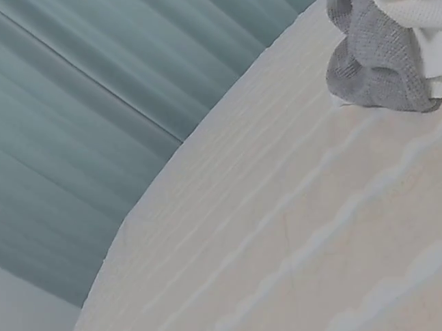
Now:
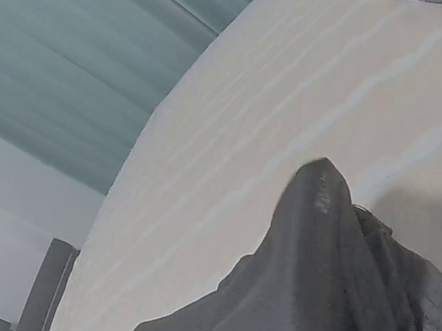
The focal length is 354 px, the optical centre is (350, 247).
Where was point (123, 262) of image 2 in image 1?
out of view
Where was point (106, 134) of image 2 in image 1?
[77, 244]
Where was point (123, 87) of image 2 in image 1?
[92, 197]
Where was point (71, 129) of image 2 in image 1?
[41, 240]
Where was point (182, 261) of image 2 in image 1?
out of view
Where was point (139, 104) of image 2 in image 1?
[107, 214]
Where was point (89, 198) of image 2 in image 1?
[64, 310]
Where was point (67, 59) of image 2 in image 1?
[34, 170]
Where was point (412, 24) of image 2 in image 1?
[387, 134]
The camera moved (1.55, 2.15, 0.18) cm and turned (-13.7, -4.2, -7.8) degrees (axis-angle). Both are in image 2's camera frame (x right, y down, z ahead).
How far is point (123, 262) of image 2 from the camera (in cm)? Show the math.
In image 1: out of view, so can't triangulate
Depth by eye ≈ 46.6 cm
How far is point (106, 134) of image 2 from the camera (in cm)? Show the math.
In image 1: (77, 244)
Lens distortion: too large to triangulate
Depth by eye ≈ 183.2 cm
